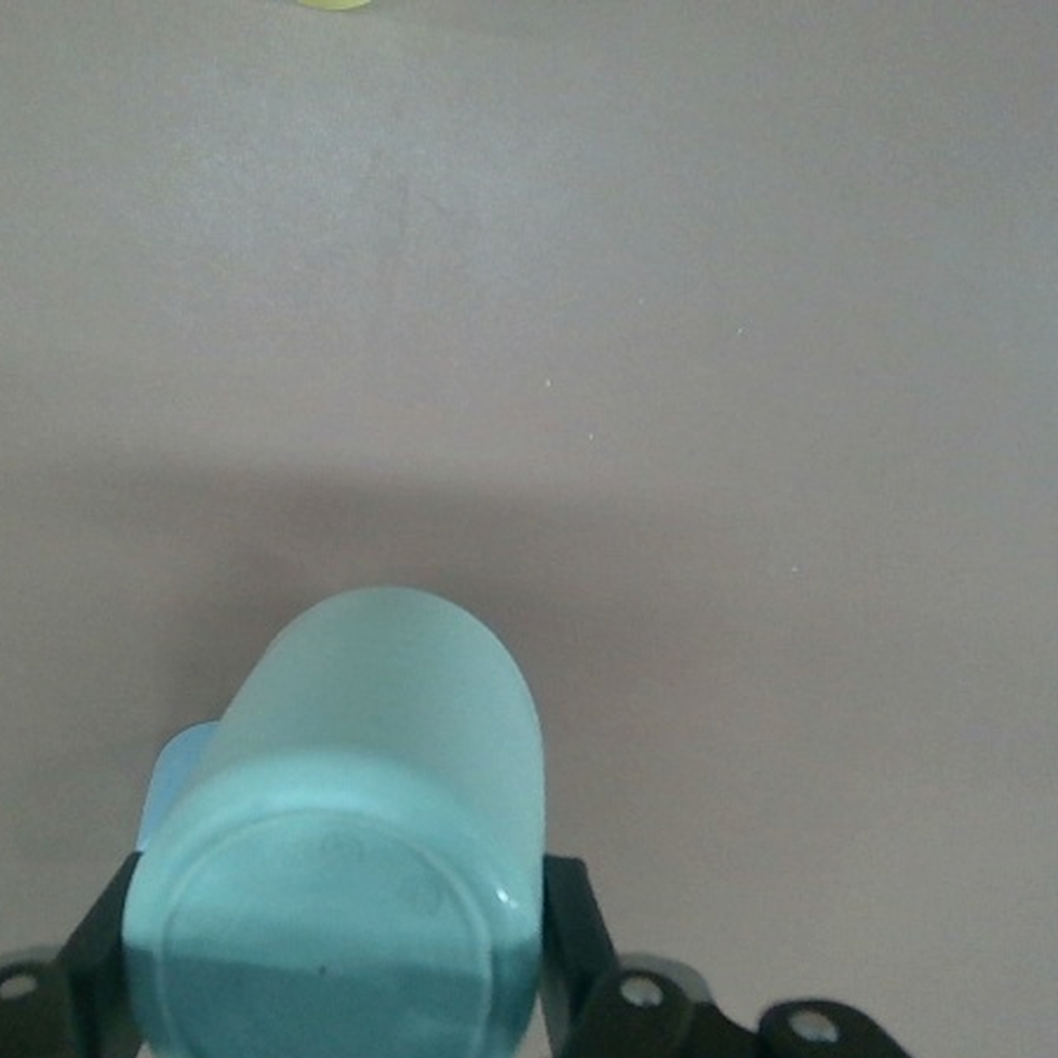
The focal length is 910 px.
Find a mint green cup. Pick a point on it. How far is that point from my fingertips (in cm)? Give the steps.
Where the fingertips would meet: at (362, 899), depth ≈ 16.4 cm
Mint green cup: at (335, 911), depth ≈ 11.5 cm
Forward = object depth - fingertip depth = 11.5 - 16.4 = -4.9 cm
Right of the fingertips ≈ 0.0 cm
Down from the fingertips ≈ -1.6 cm
Distance = sqrt(forward^2 + right^2 + down^2) = sqrt((-4.9)^2 + 0.0^2 + (-1.6)^2) = 5.2 cm
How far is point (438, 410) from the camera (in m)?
0.416
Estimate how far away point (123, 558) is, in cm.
42.5
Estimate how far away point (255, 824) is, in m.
0.115
